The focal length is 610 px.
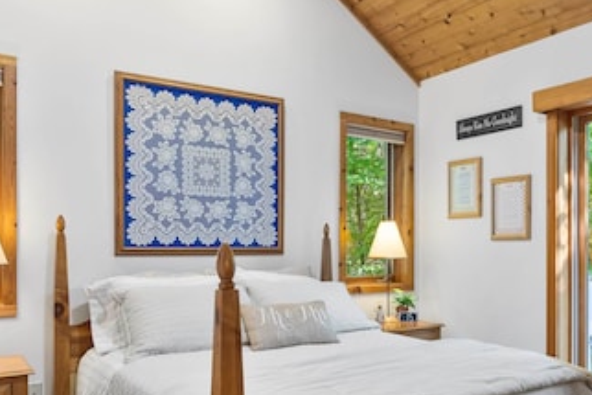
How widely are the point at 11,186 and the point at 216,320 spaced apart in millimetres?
2263

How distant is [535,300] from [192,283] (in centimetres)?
204

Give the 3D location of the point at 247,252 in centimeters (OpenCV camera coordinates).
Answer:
(-29, 35, 391)

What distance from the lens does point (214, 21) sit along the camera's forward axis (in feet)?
13.0

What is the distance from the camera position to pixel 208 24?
155 inches

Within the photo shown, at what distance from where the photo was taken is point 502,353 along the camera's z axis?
7.98ft

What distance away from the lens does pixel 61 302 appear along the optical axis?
3.38m

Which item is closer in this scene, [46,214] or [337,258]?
[46,214]

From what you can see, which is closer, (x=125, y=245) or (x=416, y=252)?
(x=125, y=245)

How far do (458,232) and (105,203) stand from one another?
2.26 meters

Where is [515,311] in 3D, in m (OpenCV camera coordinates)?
(1.41, 0.73, 3.75)

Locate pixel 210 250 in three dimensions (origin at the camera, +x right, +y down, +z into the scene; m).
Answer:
(-0.49, 0.33, 3.82)

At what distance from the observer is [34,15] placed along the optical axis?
3507 mm

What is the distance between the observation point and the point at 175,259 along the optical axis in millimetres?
3730

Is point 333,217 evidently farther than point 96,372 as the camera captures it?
Yes

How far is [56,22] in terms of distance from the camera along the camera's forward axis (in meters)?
3.55

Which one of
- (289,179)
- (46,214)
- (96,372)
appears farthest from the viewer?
(289,179)

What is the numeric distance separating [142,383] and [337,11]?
2.96 metres

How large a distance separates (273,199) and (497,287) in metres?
1.58

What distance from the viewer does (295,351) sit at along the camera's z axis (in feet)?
9.08

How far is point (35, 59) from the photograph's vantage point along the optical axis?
3.49 m

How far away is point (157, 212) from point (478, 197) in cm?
204

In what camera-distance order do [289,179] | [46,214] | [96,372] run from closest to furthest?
[96,372] → [46,214] → [289,179]
